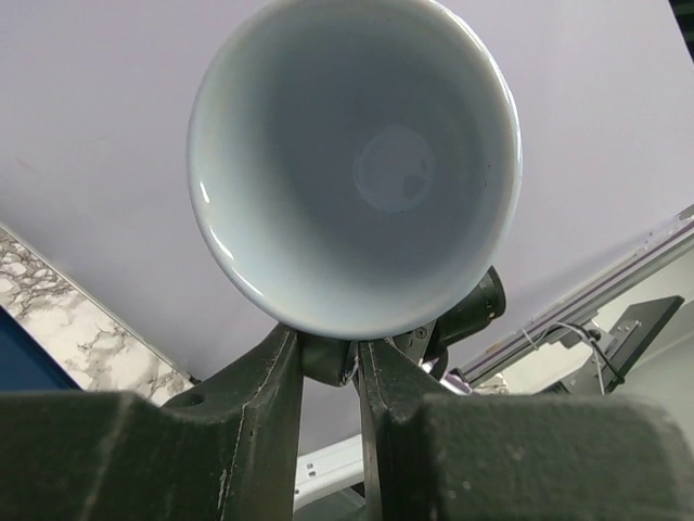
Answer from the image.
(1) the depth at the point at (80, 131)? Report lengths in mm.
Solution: Estimated at 637 mm.
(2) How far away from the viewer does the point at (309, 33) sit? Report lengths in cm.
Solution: Depth: 12.5 cm.
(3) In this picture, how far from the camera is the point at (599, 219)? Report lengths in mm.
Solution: The depth is 712 mm.
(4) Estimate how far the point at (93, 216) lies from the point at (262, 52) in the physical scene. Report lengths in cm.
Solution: They're about 69.0 cm apart.
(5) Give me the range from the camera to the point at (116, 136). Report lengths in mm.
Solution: Looks like 642 mm.
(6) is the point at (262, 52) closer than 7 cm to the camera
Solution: no
